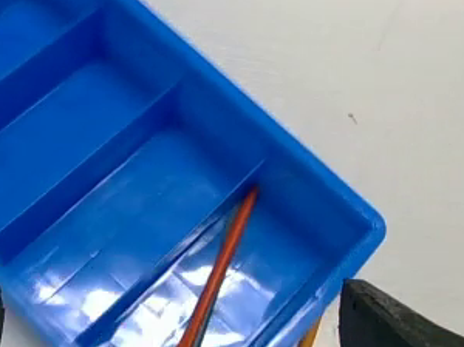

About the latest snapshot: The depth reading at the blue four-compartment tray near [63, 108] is 47 centimeters.
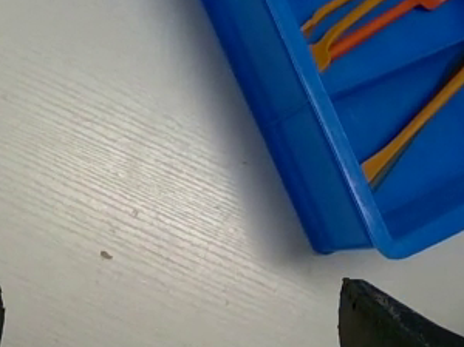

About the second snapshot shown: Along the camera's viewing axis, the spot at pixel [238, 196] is 37 centimeters out.
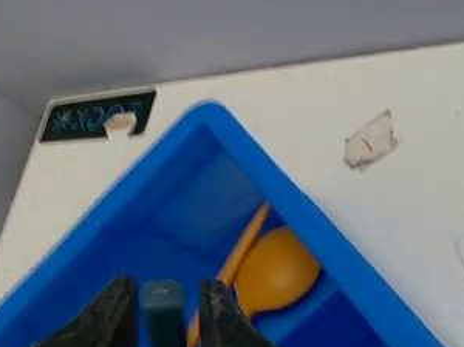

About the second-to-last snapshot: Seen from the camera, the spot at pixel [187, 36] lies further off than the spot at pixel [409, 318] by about 26 centimeters.
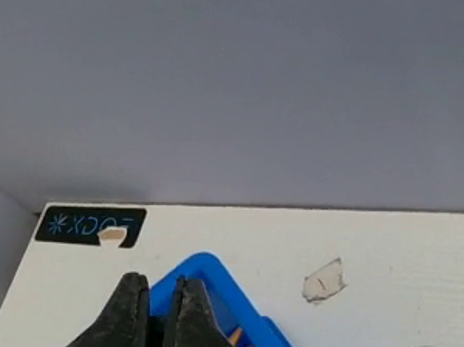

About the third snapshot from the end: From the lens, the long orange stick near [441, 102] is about 40 centimeters away.
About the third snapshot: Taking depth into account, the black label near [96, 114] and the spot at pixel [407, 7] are 22 centimeters apart.
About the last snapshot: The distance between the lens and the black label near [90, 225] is 48 centimeters.
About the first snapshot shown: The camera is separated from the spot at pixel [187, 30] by 52 centimeters.
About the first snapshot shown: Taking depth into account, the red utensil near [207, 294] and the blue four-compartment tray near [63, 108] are 18 centimeters apart.
